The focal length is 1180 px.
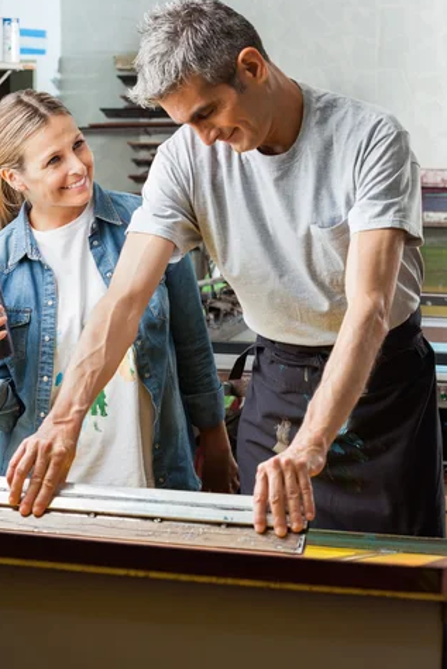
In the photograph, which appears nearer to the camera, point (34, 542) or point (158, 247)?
point (34, 542)

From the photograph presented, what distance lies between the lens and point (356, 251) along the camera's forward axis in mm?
1906

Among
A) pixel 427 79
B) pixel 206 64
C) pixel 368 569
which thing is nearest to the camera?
pixel 368 569

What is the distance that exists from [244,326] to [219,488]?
1.81 m

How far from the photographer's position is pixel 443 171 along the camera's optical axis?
5.13 metres

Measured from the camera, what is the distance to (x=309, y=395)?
2278mm

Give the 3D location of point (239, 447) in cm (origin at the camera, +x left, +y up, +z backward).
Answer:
(-3, -23, -247)

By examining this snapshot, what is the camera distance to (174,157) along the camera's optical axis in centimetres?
214

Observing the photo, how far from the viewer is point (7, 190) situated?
2557 millimetres

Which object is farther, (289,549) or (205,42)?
(205,42)

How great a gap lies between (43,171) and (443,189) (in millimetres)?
3037

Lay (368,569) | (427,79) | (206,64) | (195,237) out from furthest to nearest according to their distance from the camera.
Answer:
1. (427,79)
2. (195,237)
3. (206,64)
4. (368,569)

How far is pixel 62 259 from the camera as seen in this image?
2.36 meters

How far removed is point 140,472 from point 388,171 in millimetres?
765

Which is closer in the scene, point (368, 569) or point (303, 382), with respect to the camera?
point (368, 569)

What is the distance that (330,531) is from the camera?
5.32ft

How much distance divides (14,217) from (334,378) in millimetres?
1088

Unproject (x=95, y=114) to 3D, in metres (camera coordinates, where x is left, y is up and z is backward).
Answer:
(0.59, 1.02, -5.46)

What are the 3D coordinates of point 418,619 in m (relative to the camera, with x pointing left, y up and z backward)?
(-0.23, -0.34, -1.41)

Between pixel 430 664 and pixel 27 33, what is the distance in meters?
4.37

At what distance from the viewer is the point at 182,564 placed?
1.46 metres

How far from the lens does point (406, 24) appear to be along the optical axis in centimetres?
508

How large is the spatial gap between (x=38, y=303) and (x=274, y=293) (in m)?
0.49
